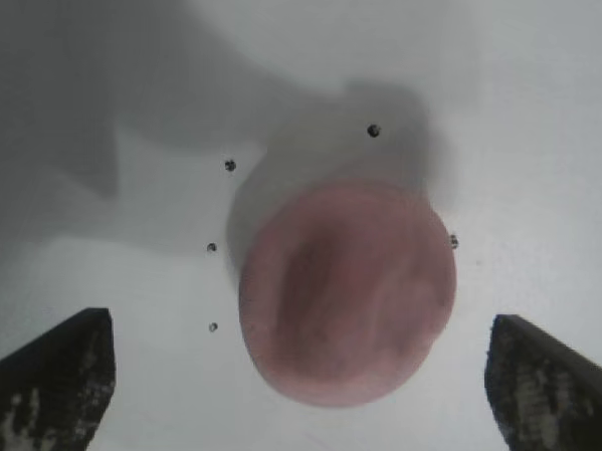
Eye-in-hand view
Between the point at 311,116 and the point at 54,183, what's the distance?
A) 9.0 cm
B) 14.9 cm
A
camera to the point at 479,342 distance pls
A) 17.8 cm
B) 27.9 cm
A
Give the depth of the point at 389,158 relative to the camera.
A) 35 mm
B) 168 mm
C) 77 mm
B
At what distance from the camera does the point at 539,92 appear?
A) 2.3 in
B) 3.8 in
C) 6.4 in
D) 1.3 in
C
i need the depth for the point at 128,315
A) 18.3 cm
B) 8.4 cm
A
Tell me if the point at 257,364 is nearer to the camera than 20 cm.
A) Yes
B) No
A
